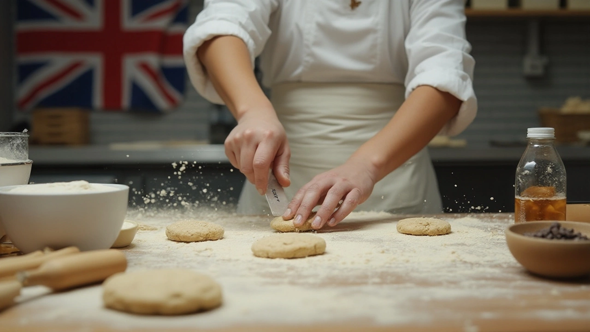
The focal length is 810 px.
<question>Where along the depth axis is the wooden crate at x=61, y=126, counting from the camera? [m]</question>
<answer>2.7 m</answer>
<question>what's the real distance the glass bottle with amber liquid at x=540, y=180 to the wooden crate at x=61, y=126
[m]</question>
<answer>1.9 m</answer>
<question>is the glass bottle with amber liquid at x=540, y=180 thinner than 0.14 m across
(Y/N)</question>
<answer>Y</answer>
